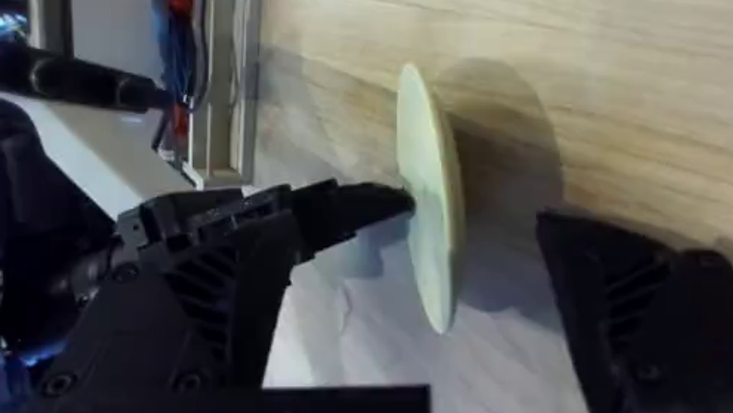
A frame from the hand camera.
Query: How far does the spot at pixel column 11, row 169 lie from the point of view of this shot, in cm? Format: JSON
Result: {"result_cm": 30.9}
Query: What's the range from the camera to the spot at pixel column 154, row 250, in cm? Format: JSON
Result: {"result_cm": 25.6}
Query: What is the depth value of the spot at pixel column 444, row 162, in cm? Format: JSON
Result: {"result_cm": 17.6}
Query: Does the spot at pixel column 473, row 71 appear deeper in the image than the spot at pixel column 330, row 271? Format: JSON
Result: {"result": false}
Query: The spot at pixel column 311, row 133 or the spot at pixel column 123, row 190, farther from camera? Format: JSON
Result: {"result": "spot at pixel column 311, row 133"}
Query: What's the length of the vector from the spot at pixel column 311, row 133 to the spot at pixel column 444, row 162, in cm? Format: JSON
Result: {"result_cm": 21.3}
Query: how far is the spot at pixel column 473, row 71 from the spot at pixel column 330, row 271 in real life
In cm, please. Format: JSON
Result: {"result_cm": 18.3}
